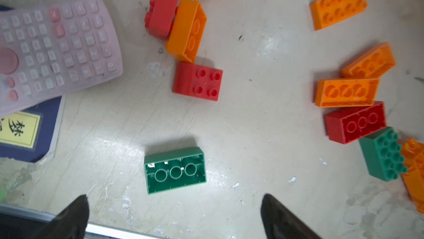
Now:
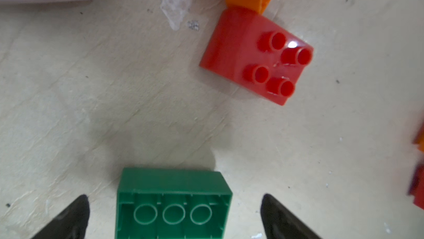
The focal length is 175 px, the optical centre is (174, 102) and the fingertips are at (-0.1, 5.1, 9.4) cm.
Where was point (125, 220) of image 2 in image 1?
[151, 181]
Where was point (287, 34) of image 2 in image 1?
[206, 68]
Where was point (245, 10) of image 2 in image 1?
[185, 62]
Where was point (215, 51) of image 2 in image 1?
[177, 83]
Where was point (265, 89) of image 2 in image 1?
[205, 95]
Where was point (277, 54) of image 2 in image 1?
[204, 78]
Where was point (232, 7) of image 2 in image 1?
[180, 61]
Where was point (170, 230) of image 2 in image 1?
[176, 182]
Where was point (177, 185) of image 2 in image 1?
[173, 155]
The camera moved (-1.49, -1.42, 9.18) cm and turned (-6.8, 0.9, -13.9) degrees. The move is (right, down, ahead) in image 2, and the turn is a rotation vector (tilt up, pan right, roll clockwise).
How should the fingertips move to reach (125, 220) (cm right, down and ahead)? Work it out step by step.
In image 1: (151, 181)
Lens distortion: small
With the camera's turn undone = (151, 181) rotated by (6.8, -0.9, 13.9) degrees = (134, 150)
Disparity in y = 150 - 220 = -70 px
Pixels from centre = 150 - 102 = 48 px
Depth = (focal length × move down - pixels from centre × move ahead) / disparity = (175 × (-1.42) - 48 × 9.18) / (-70) = (-248.5 - 440.64) / (-70) = -689.14 / (-70) = 9.8 cm
Right of the camera ≈ -2.7 cm
Down from the camera ≈ 6.2 cm
Offset = (right, down, depth) - fingertips = (-2.7, 6.2, 9.8) - (-0.1, 5.1, 9.4) = (-2.6, 1.1, 0.4) cm
Is that point where the fingertips would close? maybe
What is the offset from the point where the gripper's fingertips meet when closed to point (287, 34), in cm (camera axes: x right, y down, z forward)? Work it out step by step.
In image 1: (206, 68)
Lens distortion: small
With the camera's turn undone = (206, 68) rotated by (6.8, -0.9, 13.9) degrees = (214, 55)
Disparity in x = 214 - 287 = -73 px
Pixels from centre = 214 - 174 = 40 px
Depth = (focal length × move right - pixels from centre × move ahead) / disparity = (175 × (-1.49) - 40 × 9.18) / (-73) = (-260.75 - 367.2) / (-73) = -627.95 / (-73) = 8.6 cm
Right of the camera ≈ 5.6 cm
Down from the camera ≈ -3.1 cm
Offset = (right, down, depth) - fingertips = (5.6, -3.1, 8.6) - (-0.1, 5.1, 9.4) = (5.7, -8.2, -0.8) cm
Is that point where the fingertips would close? no
